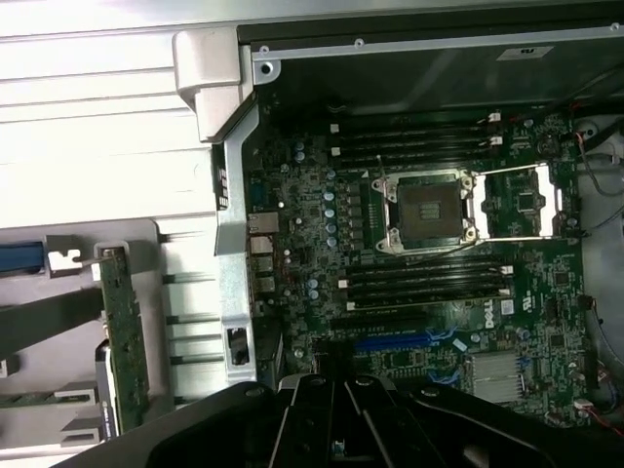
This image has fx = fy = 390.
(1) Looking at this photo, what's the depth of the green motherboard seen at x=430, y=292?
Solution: 35.1cm
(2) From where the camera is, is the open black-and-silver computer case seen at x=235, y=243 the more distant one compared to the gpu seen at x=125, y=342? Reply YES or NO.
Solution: NO
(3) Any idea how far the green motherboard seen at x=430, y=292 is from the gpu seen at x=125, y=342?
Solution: 26.6cm
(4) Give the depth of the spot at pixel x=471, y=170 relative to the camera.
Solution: 34.9cm
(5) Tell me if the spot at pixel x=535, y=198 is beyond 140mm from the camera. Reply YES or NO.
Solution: YES
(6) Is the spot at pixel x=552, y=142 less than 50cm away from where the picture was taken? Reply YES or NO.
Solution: YES
